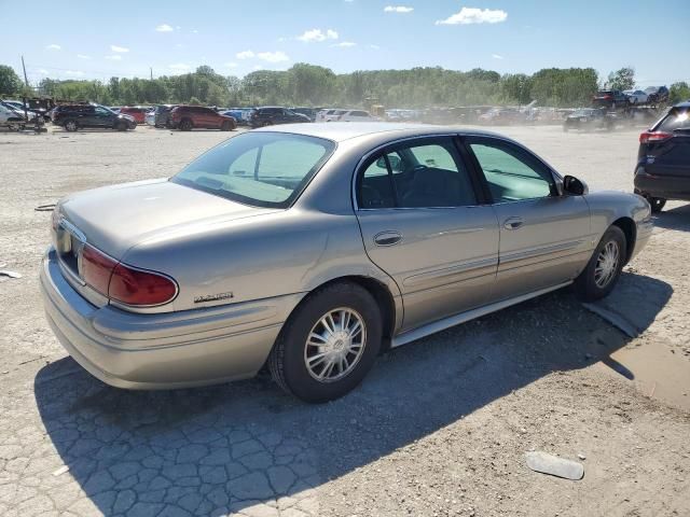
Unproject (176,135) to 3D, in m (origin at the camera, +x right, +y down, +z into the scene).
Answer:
(-9.38, -6.86, 29.94)

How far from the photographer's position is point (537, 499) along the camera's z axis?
97.1 inches

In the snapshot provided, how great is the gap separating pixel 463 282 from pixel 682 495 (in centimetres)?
161

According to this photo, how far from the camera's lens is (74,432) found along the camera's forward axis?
110 inches

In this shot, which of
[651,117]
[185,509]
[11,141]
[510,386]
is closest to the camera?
[185,509]

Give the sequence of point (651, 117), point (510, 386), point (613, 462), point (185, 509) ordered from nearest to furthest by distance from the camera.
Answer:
point (185, 509), point (613, 462), point (510, 386), point (651, 117)

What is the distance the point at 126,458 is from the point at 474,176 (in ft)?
8.83

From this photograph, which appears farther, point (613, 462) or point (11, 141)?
point (11, 141)

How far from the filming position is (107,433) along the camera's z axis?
2793mm

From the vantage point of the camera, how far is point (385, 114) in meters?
49.8

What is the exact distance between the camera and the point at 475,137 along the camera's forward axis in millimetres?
3799

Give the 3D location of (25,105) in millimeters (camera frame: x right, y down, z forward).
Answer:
(-17330, -8329, 29188)

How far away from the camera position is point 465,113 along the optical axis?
50.8 meters

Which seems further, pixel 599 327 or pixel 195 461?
pixel 599 327

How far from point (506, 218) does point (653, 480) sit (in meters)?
1.78

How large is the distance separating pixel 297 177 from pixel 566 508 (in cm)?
216

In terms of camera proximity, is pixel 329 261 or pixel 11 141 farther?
pixel 11 141

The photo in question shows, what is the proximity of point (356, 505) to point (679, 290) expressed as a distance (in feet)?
13.8

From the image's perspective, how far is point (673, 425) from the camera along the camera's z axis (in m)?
3.08

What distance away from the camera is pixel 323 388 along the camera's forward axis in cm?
306

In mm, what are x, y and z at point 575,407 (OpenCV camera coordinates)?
(1371, 889, 3207)

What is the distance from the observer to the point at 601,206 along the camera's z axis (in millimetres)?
4410

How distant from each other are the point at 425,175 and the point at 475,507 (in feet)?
6.75
